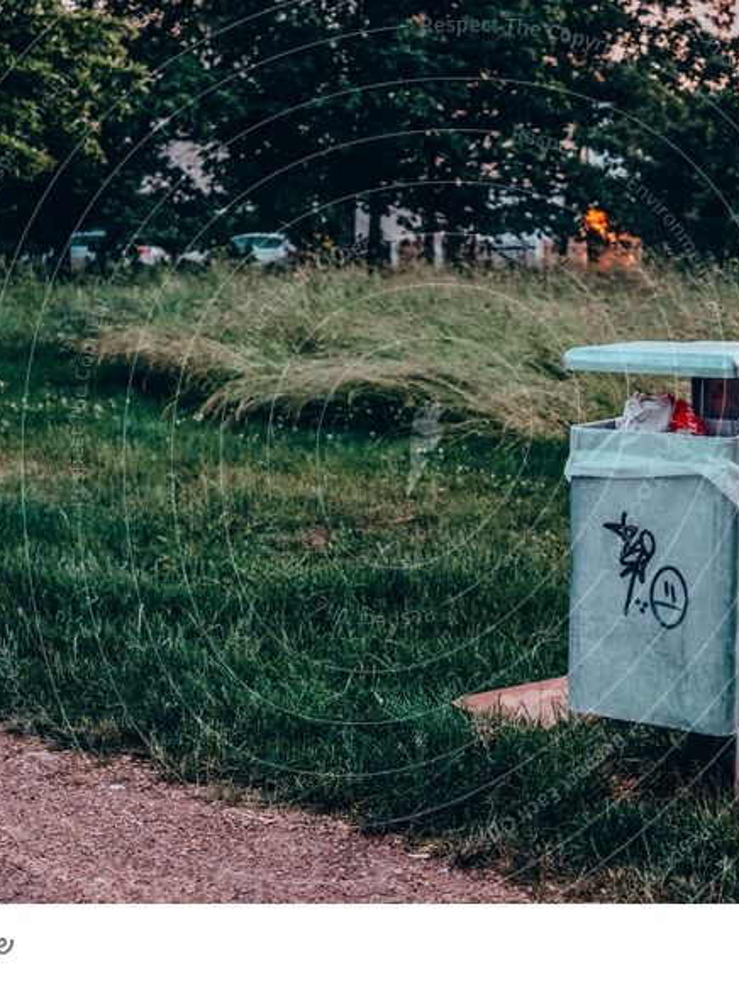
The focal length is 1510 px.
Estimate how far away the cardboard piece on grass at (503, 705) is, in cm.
498.0
